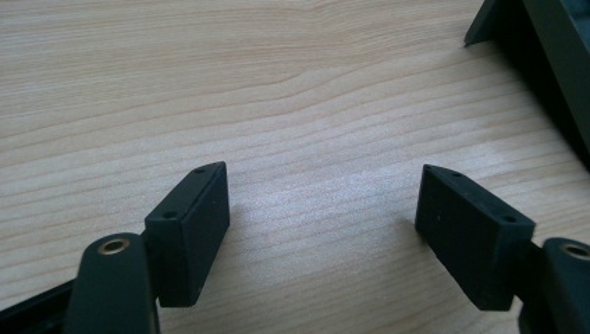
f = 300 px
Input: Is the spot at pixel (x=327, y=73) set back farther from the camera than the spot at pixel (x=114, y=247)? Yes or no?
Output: Yes.
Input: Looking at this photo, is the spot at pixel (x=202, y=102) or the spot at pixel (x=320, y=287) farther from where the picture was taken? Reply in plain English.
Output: Checking the spot at pixel (x=202, y=102) against the spot at pixel (x=320, y=287), the farther from the camera turns out to be the spot at pixel (x=202, y=102).
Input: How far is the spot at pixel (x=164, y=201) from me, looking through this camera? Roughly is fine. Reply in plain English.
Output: Looking through the camera, the spot at pixel (x=164, y=201) is about 3 in away.
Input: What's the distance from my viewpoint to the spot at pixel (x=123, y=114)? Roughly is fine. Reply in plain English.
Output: From the look of it, the spot at pixel (x=123, y=114) is 5 in from the camera.
